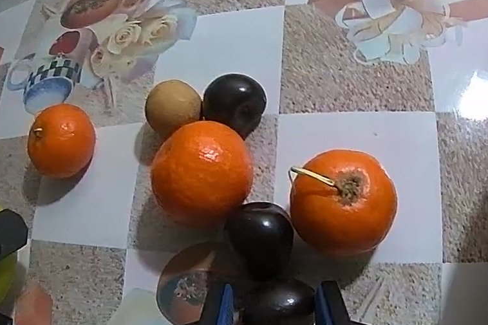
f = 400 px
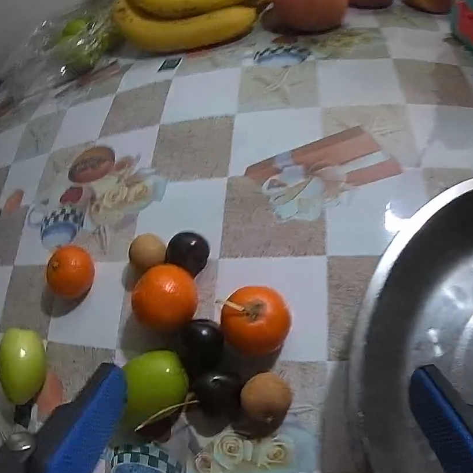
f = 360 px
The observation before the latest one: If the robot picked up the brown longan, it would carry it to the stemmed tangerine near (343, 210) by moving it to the right in the frame.
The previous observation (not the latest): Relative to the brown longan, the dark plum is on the right in the image.
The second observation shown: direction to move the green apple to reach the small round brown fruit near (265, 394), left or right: right
